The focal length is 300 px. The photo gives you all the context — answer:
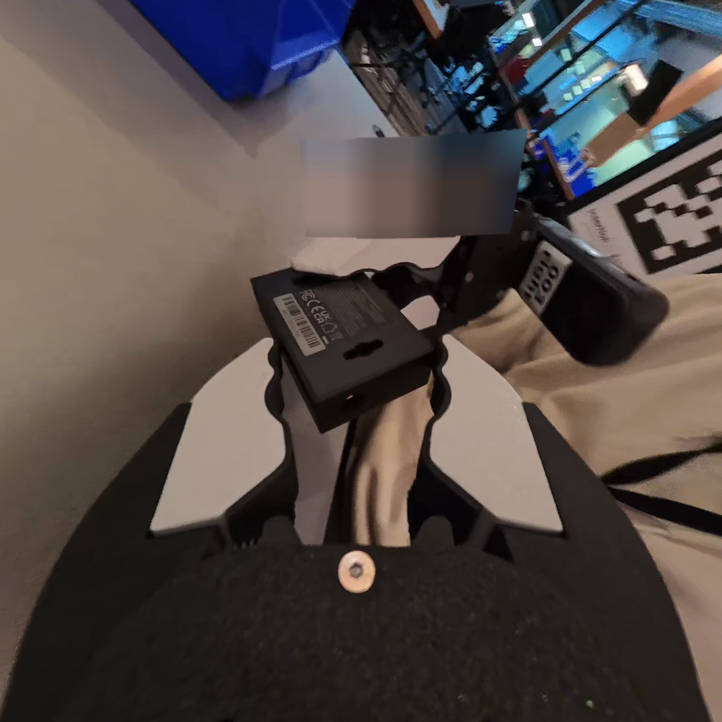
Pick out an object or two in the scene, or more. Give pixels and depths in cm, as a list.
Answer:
- thin black strap [664, 469]: 25.6 cm
- pale table [117, 234]: 16.5 cm
- blue bin [250, 43]: 21.7 cm
- black switch [343, 324]: 12.7 cm

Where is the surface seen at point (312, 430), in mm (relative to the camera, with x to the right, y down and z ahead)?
(-34, 48, 211)

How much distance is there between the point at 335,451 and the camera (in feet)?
0.716

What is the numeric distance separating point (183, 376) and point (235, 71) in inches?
9.55

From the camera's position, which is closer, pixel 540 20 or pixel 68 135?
pixel 68 135

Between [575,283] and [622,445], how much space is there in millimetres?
218

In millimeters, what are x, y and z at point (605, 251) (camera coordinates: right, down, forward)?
(448, -201, 556)

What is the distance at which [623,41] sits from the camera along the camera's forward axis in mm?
4024

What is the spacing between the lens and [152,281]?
16.9 centimetres

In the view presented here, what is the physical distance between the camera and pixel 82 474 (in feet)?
0.407

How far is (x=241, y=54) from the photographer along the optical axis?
224mm

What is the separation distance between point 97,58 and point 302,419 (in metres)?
0.264

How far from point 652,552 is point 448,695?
1.012ft

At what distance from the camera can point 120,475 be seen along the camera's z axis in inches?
2.69

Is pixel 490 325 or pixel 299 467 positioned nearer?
pixel 299 467

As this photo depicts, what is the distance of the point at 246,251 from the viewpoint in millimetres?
223

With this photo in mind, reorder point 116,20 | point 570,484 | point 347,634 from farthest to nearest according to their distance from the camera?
point 116,20 > point 570,484 > point 347,634

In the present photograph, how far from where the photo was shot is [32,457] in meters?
0.116
